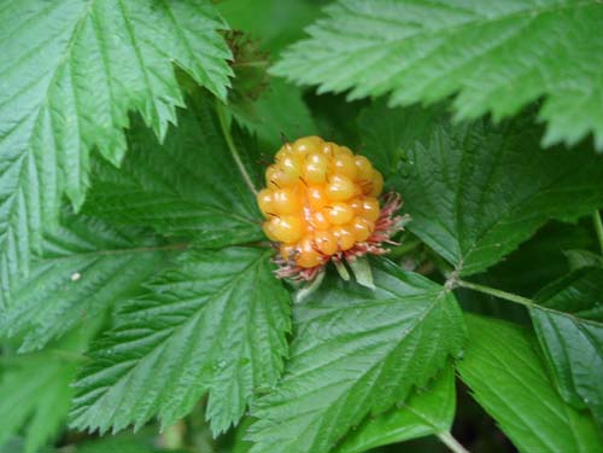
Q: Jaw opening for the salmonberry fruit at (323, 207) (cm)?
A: 2.1
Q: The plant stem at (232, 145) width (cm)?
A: 0.1
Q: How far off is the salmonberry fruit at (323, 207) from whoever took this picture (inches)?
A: 6.5
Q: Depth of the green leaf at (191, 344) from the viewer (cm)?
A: 17.5
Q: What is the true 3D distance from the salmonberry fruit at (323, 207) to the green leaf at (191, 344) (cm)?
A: 3.1
